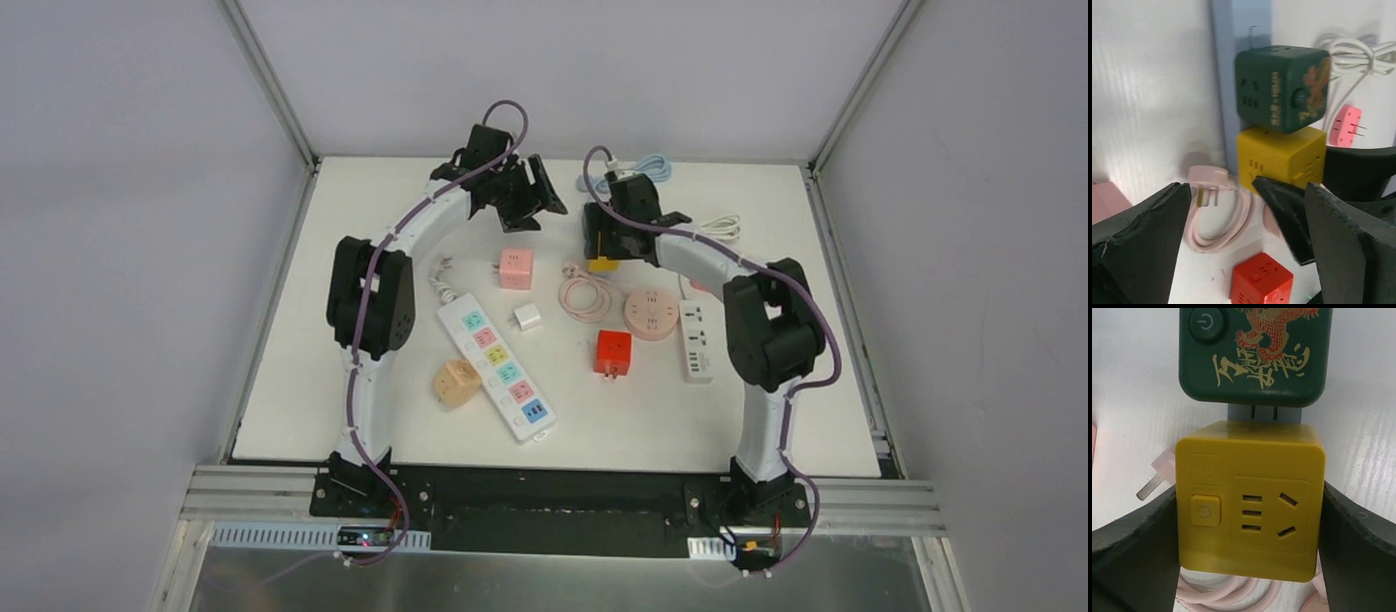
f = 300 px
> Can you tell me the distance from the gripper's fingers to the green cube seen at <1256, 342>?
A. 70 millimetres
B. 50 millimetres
A
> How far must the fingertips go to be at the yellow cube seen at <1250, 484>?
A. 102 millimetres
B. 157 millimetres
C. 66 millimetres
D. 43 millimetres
D
